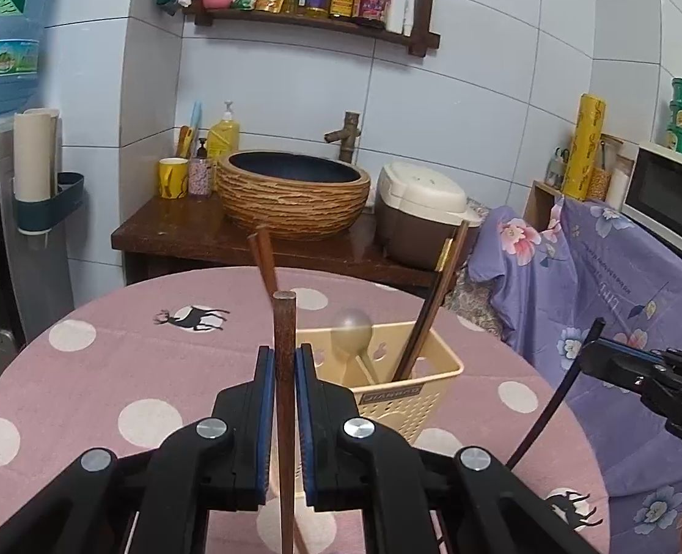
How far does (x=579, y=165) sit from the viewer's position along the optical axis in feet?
3.345

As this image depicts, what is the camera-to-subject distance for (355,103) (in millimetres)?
1070

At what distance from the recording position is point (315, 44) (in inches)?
38.06

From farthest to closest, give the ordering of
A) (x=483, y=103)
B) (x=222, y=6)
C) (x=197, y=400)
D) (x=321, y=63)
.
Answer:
(x=483, y=103)
(x=321, y=63)
(x=222, y=6)
(x=197, y=400)

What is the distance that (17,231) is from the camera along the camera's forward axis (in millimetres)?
527

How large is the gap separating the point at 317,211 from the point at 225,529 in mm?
634

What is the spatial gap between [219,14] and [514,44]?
96.8 centimetres

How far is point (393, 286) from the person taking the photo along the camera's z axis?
2.734 feet

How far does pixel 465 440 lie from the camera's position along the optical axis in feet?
1.337

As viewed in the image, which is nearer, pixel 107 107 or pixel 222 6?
pixel 107 107

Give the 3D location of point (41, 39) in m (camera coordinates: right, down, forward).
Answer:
(-0.654, -0.541, 0.508)

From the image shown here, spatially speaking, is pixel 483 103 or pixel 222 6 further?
pixel 483 103

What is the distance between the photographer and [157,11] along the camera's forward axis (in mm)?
658

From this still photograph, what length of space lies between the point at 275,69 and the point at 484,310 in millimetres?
892

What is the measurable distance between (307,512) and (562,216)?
115.7 cm

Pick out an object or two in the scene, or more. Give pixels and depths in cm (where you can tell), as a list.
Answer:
- brown wooden chopstick (283,461)
- pink dotted table (90,400): 33.1 cm
- cream utensil basket (407,388): 26.4 cm

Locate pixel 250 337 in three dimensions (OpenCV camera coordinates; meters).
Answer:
(-0.125, 0.085, 0.509)

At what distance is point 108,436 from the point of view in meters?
0.302
